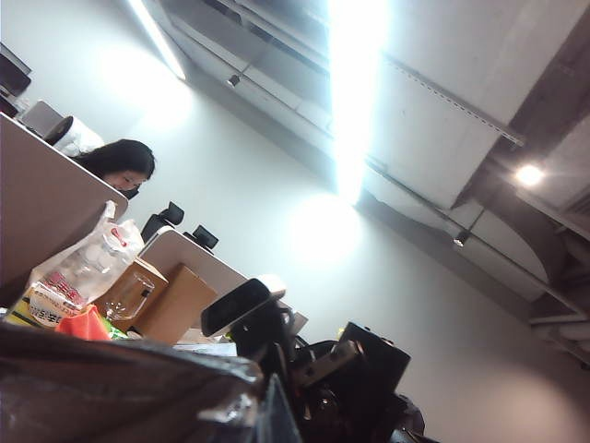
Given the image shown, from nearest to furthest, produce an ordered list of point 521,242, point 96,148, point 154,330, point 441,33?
point 154,330
point 96,148
point 441,33
point 521,242

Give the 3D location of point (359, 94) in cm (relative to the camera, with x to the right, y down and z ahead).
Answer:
(44.1, -100.7, 329.1)

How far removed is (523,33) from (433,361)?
344.7 centimetres

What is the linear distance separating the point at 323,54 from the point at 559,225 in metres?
2.752

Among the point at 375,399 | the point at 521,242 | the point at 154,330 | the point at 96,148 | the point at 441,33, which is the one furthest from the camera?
the point at 521,242

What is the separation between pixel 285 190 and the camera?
16.686 feet

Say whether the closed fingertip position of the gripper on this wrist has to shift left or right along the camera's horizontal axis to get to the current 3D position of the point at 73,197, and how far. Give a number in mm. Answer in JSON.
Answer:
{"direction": "left", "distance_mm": 436}

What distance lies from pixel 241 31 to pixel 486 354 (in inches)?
179.43

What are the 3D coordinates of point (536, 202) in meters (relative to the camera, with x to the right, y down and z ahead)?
(1.962, -0.170, 3.528)

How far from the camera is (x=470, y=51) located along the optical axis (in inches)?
89.48

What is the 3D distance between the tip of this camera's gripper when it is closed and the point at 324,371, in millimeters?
194

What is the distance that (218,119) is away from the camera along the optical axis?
5432 mm

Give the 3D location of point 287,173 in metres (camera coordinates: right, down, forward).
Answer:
(-0.195, -0.605, 5.171)

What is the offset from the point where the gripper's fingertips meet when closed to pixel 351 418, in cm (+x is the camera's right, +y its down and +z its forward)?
(4.8, 11.8, 24.0)

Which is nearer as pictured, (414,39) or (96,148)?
(96,148)

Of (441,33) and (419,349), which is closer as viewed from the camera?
(441,33)

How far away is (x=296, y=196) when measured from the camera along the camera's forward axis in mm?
5061

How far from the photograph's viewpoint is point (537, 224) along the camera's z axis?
153.90 inches

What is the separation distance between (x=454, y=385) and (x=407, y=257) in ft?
4.649

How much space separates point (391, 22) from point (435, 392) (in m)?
3.595

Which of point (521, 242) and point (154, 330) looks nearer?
point (154, 330)

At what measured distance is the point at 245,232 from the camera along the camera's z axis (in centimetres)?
486.8

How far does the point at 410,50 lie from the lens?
8.373 ft

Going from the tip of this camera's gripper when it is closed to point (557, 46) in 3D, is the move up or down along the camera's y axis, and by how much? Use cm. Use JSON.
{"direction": "up", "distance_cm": 84.6}

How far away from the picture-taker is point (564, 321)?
13.813ft

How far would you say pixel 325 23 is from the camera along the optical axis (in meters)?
2.903

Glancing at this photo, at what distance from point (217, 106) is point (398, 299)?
3.347 m
